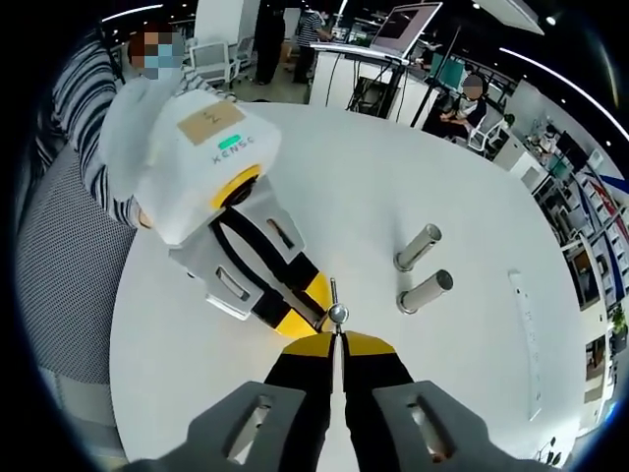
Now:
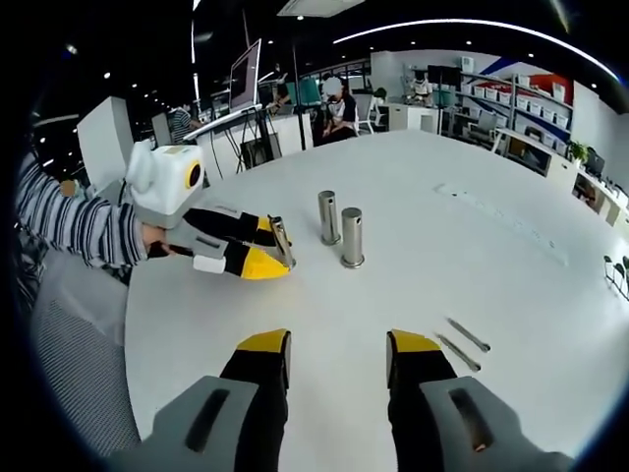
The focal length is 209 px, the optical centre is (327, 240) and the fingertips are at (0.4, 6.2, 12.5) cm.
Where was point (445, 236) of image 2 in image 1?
[485, 333]
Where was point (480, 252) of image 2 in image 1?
[494, 366]
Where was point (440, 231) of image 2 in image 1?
[485, 325]
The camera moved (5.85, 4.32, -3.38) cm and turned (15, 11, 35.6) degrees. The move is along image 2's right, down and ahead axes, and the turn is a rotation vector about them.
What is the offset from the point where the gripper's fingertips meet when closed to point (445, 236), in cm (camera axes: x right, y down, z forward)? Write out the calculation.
Same point in image 1: (485, 333)
Lens distortion: too large to triangulate
Depth ≈ 25.1 cm
Right of the camera ≈ 16.1 cm
Down from the camera ≈ -0.6 cm
From the fingertips = (right, down, depth) - fingertips = (16.1, -0.6, 25.1) - (0.4, 6.2, 12.5) = (15.7, -6.8, 12.6) cm
Is that point where the fingertips would close? no
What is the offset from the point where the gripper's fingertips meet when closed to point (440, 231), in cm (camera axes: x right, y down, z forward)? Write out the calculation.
Same point in image 1: (485, 325)
Lens distortion: too large to triangulate
Depth ≈ 26.0 cm
Right of the camera ≈ 15.8 cm
Down from the camera ≈ -1.3 cm
From the fingertips = (right, down, depth) - fingertips = (15.8, -1.3, 26.0) - (0.4, 6.2, 12.5) = (15.4, -7.5, 13.5) cm
Is that point where the fingertips would close? no
